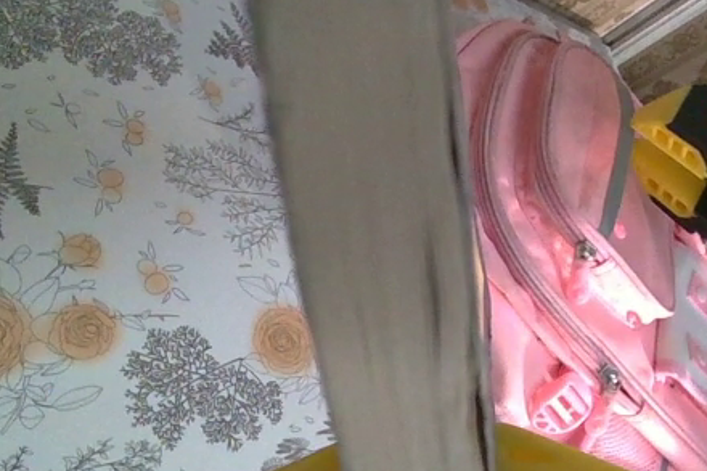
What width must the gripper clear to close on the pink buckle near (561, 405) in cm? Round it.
About 4 centimetres.

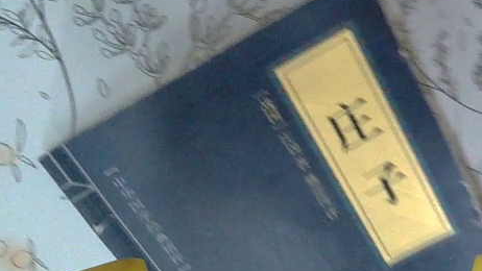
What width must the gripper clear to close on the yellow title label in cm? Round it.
About 3 centimetres.

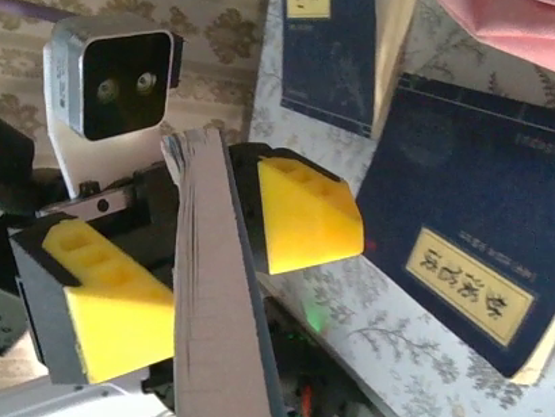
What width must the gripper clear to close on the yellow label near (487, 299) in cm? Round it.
About 3 centimetres.

